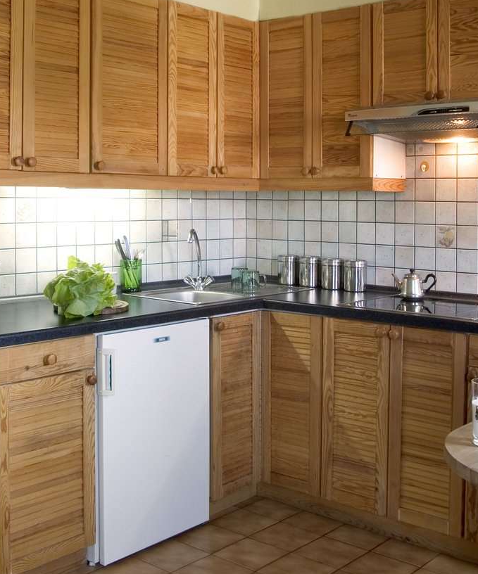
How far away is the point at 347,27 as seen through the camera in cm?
377

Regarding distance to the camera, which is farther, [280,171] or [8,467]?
[280,171]

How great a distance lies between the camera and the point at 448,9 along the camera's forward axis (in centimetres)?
346

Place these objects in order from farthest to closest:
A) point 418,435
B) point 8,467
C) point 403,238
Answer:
point 403,238
point 418,435
point 8,467

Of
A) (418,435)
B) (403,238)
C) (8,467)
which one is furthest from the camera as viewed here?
(403,238)

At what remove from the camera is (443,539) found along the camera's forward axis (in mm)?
3309

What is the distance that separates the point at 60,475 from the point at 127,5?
74.3 inches

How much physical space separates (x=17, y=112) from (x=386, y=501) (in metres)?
2.10

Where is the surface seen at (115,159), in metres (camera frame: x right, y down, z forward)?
(-0.50, -0.52, 3.47)

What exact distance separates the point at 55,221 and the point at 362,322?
1.37 meters

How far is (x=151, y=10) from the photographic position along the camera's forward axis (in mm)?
3579

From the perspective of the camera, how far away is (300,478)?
3739mm

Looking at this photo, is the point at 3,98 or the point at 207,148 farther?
the point at 207,148

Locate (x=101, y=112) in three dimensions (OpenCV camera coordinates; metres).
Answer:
(-0.55, -0.70, 3.39)

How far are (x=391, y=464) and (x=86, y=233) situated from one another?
64.6 inches

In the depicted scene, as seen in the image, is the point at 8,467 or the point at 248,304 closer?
the point at 8,467

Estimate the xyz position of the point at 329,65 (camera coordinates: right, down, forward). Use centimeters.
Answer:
(41, -100, 384)

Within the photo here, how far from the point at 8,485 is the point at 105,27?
181cm

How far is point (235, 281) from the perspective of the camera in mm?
4220

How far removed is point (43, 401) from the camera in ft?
9.54

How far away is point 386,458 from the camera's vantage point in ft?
11.3

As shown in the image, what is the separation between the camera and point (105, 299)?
128 inches

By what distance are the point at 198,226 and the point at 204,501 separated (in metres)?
1.43
